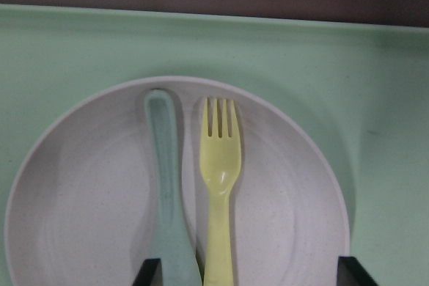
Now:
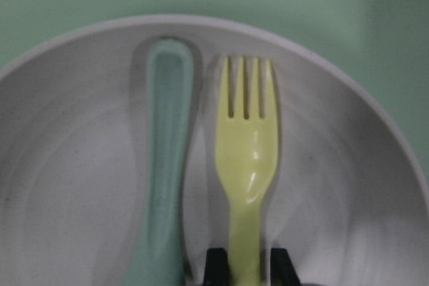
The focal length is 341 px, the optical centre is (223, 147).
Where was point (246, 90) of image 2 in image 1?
[219, 119]
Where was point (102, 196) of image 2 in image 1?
[124, 192]
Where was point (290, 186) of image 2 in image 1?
[252, 183]
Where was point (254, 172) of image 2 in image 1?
[225, 172]
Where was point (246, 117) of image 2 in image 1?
[220, 136]
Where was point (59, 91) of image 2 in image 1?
[99, 122]
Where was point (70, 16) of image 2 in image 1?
[105, 74]
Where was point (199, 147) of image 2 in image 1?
[190, 157]
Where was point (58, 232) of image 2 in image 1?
[94, 218]
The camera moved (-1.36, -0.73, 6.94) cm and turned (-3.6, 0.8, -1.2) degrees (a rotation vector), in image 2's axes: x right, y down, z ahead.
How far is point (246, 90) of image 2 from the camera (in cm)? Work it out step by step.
Same point in image 1: (219, 119)
Lens distortion: small
Corrected for the turn = (219, 119) rotated by (3.6, -0.8, 1.2) degrees = (215, 97)
Shift in x = 215 - 246 = -31 px
Pixels from centre = 215 - 223 = -8 px
Depth = (focal length * move right - pixels from centre * move ahead) / shift = (341 * (-1.36) - (-8) * 6.94) / (-31) = (-463.76 - (-55.52)) / (-31) = -408.24 / (-31) = 13.2 cm
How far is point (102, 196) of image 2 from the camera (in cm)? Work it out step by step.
Same point in image 1: (124, 192)
Lens distortion: small
Corrected for the turn = (124, 192) rotated by (3.6, -0.8, 1.2) degrees = (119, 168)
Shift in y = 168 - 196 = -28 px
Pixels from centre = 168 - 147 = 21 px
Depth = (focal length * move down - pixels from centre * move ahead) / shift = (341 * (-0.73) - 21 * 6.94) / (-28) = (-248.93 - 145.74) / (-28) = -394.67 / (-28) = 14.1 cm
